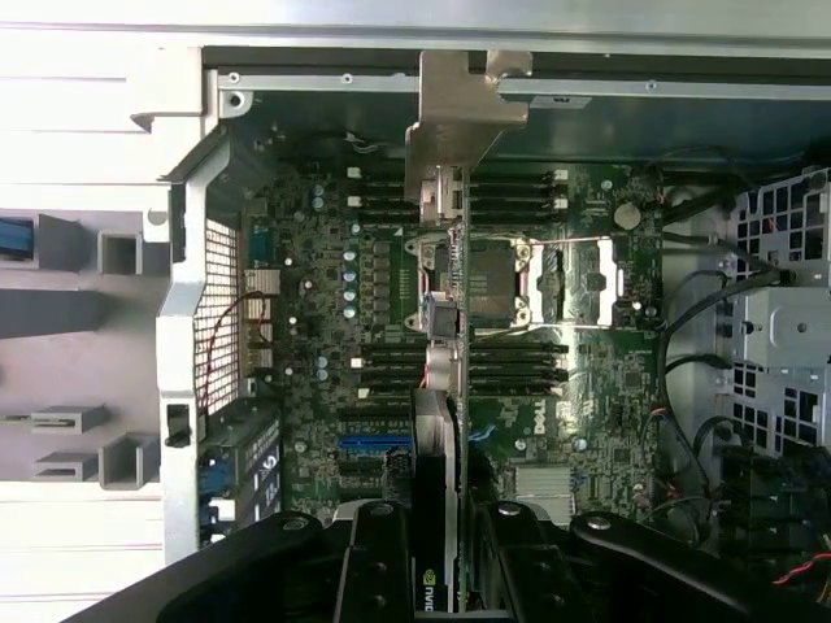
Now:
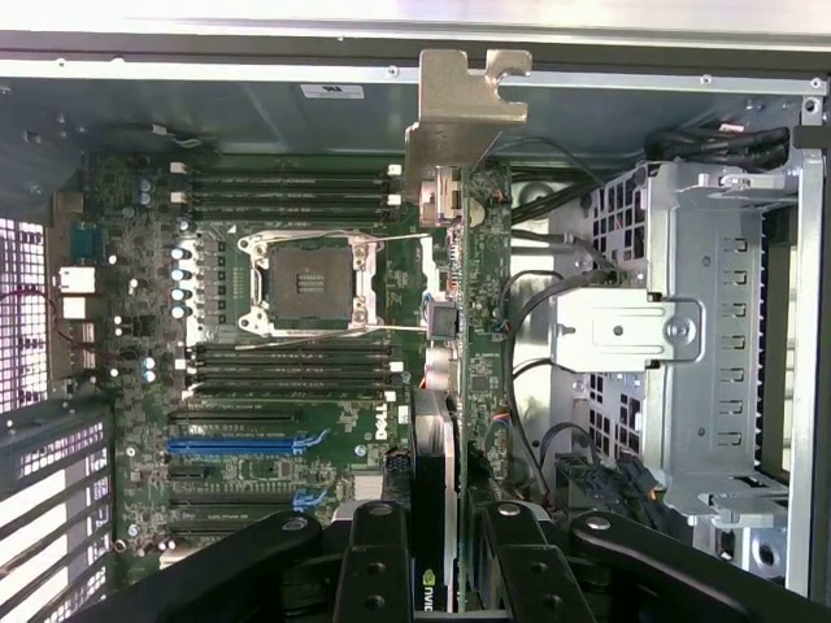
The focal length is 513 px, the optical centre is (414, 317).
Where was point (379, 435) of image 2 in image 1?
[538, 429]
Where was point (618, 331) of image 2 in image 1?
[802, 328]
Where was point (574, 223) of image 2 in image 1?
[714, 225]
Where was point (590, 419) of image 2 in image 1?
[734, 413]
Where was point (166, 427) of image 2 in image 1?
[334, 424]
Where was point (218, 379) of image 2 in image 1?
[385, 377]
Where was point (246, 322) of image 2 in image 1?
[411, 322]
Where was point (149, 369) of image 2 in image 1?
[322, 368]
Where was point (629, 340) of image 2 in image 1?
[812, 337]
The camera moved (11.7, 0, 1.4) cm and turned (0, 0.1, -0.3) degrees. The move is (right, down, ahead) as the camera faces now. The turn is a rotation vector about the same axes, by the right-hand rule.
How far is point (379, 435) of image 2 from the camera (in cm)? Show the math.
In image 1: (538, 429)
Lens distortion: small
Corrected for the turn = (538, 429) rotated by (0, -0.1, 0.3) degrees = (536, 430)
Parallax in x = 536 - 379 = 157 px
Pixels from centre = 536 - 414 = 122 px
Depth = (focal length * move right - pixels from centre * move ahead) / parallax = (513 * 11.7 - 122 * 1.4) / 157 = (6002.1 - 170.8) / 157 = 5831.3 / 157 = 37.1 cm
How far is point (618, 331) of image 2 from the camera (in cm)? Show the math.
In image 1: (802, 328)
Lens distortion: small
Corrected for the turn = (802, 328) rotated by (0, -0.1, 0.3) degrees = (801, 330)
Parallax in x = 801 - 618 = 183 px
Pixels from centre = 801 - 414 = 387 px
Depth = (focal length * move right - pixels from centre * move ahead) / parallax = (513 * 11.7 - 387 * 1.4) / 183 = (6002.1 - 541.8) / 183 = 5460.3 / 183 = 29.8 cm
